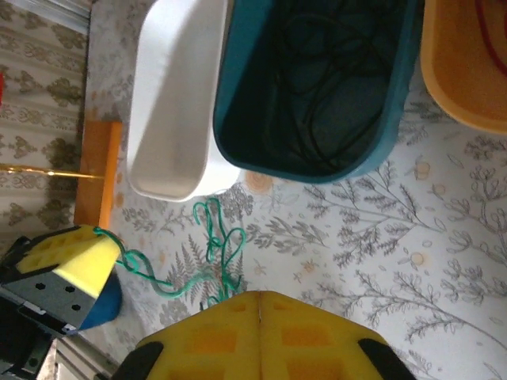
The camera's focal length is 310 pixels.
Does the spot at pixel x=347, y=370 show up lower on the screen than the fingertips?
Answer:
Yes
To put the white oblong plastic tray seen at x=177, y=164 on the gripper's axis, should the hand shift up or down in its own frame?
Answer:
Down
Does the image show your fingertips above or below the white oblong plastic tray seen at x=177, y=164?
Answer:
Below
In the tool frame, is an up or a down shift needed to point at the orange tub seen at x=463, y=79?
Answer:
Up
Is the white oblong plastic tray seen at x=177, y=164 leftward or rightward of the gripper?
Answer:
Left
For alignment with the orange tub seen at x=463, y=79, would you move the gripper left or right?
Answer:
Right
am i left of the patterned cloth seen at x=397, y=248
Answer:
Yes
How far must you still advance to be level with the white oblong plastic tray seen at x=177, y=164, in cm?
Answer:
About 33.6 centimeters
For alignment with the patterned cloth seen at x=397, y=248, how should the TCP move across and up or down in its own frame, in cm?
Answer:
Right 11.1 centimeters, down 7.3 centimeters
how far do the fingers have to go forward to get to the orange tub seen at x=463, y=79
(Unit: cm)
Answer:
About 14.8 centimeters
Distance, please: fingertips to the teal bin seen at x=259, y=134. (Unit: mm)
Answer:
About 248 millimeters
